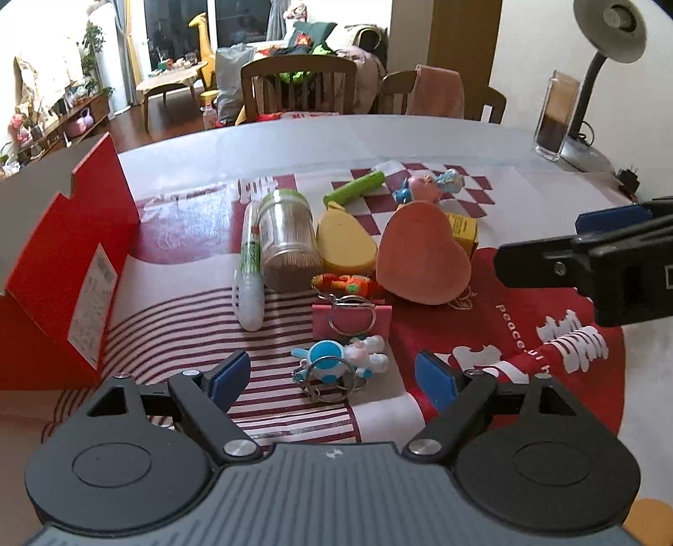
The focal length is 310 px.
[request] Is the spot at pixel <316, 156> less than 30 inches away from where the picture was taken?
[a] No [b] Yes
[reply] b
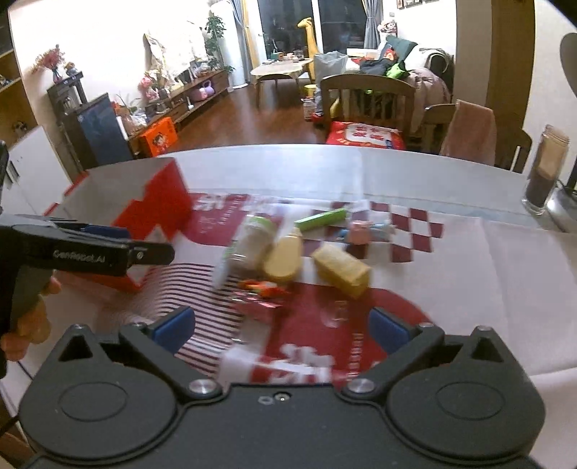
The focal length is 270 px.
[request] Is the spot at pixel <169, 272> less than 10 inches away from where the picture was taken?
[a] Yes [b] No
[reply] b
